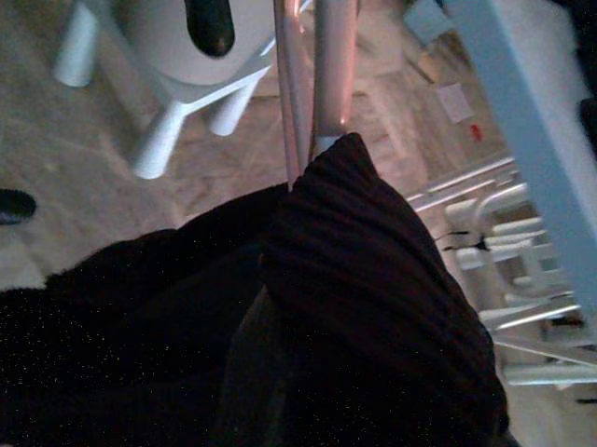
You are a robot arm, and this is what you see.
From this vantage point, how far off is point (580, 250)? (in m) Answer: 0.383 m or so.
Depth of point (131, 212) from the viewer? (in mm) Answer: Somewhere near 840 mm.
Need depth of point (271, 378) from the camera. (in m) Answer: Around 0.064 m.
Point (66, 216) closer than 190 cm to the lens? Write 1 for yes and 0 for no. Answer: 1
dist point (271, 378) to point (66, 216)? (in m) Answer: Looks like 0.841 m.
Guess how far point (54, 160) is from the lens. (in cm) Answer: It's about 78.4 cm away.
